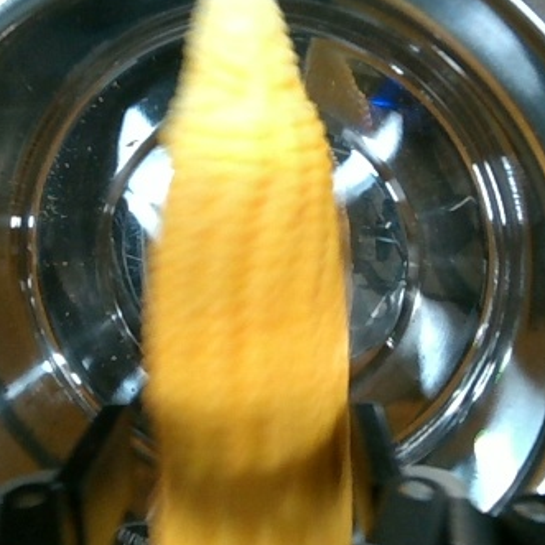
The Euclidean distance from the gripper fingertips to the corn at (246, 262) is 4.3 centimeters.
